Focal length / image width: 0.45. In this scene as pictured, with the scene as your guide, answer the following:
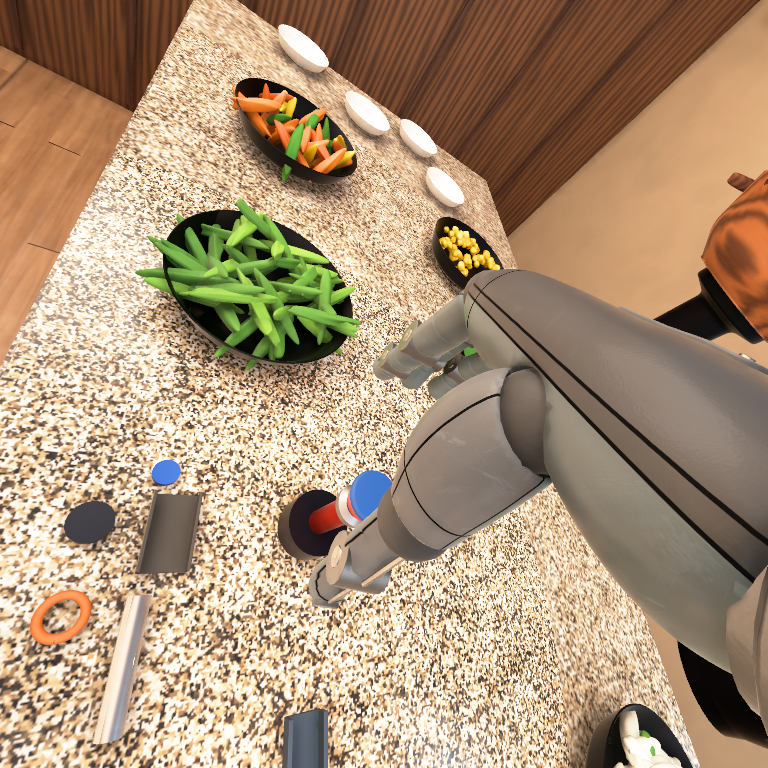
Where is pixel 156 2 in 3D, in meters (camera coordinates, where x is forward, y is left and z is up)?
(1.726, 1.073, 1.800)

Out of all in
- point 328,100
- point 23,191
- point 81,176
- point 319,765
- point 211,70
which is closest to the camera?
point 319,765

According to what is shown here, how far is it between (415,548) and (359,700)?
1.951 ft

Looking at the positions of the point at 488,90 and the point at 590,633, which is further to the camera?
the point at 488,90

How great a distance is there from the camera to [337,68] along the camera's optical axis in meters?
1.994

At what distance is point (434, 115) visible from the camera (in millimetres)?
2228

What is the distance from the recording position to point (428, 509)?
0.331 ft

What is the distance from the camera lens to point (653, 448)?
0.057m

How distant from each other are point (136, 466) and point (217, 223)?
1.580 ft

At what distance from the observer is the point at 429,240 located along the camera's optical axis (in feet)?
4.345

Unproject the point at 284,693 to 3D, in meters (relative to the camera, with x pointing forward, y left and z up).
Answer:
(0.491, 0.134, -0.415)

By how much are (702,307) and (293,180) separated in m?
1.241

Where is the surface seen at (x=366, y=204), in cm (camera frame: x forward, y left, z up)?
(119.5, 5.7, 58.6)

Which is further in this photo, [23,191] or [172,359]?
[23,191]

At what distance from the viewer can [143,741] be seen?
0.403m

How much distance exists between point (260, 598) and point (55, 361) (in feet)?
1.465

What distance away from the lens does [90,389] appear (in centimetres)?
52.8

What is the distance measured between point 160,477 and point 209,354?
229 millimetres

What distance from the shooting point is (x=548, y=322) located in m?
0.090

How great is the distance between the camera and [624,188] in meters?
2.281

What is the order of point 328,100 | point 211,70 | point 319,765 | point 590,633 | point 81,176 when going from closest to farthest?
point 319,765, point 590,633, point 211,70, point 328,100, point 81,176

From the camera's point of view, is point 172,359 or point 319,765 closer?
point 319,765

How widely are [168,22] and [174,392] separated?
7.419 feet
